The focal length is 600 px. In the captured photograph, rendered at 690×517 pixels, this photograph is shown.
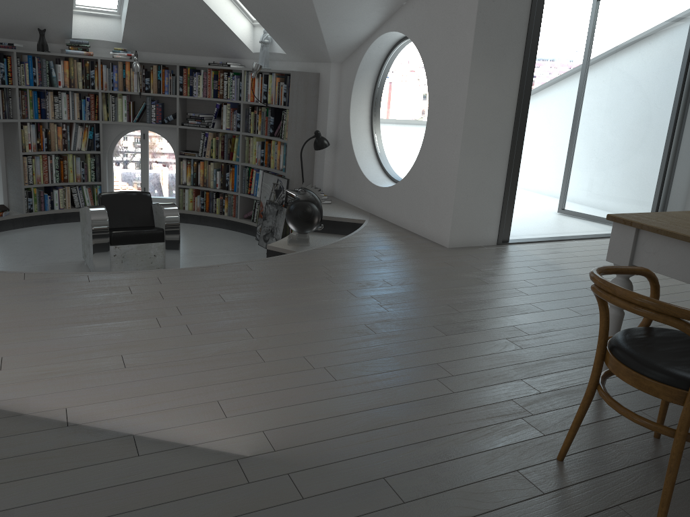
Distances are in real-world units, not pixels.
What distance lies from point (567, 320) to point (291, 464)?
7.10 feet

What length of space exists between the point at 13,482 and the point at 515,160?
4.34 metres

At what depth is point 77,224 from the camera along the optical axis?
7.51 meters

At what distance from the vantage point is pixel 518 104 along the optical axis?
193 inches

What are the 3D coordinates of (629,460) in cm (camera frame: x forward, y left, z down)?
(218, -104, 80)

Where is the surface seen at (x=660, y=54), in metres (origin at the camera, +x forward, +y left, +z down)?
(24.21, -12.79, -7.56)

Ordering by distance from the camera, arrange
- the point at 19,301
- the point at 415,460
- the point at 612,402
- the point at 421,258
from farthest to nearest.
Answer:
the point at 421,258, the point at 19,301, the point at 415,460, the point at 612,402

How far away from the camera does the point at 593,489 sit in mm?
1995

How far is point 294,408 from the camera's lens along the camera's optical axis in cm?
235

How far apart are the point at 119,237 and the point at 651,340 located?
4840 mm

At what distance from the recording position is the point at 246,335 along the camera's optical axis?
117 inches

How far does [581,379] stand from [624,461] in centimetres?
65

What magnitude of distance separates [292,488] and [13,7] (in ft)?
21.5

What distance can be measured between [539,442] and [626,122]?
26.1 m

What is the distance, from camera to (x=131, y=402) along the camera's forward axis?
2.30 metres

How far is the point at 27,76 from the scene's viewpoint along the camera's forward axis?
687 centimetres

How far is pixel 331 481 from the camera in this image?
1.94 meters

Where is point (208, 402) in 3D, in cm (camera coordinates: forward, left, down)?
(235, 54, 64)

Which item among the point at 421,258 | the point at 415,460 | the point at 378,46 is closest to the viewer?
the point at 415,460

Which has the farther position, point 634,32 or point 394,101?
point 634,32

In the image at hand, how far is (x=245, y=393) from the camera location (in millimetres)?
2436

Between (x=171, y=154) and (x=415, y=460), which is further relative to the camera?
(x=171, y=154)
